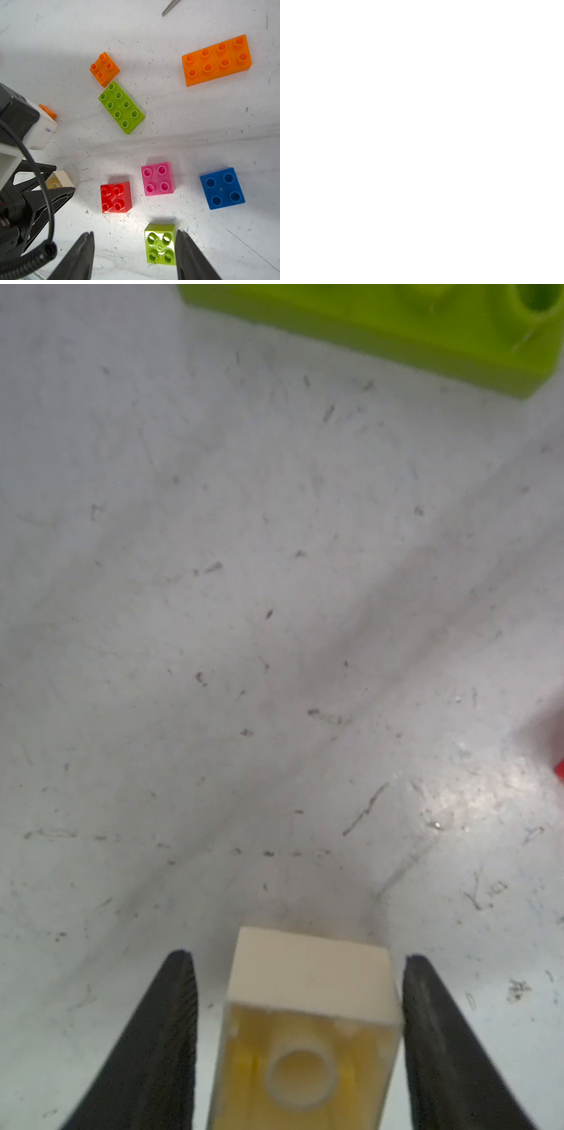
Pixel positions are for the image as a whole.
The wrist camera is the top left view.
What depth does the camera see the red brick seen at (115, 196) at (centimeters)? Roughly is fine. Depth: 20 cm.
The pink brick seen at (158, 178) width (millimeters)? That'd be about 33 mm.
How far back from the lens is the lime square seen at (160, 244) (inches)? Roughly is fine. Looks like 7 in.
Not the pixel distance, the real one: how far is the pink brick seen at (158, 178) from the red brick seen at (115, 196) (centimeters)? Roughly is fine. It's about 6 cm.
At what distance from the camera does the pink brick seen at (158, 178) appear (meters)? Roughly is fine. 0.18 m, roughly.
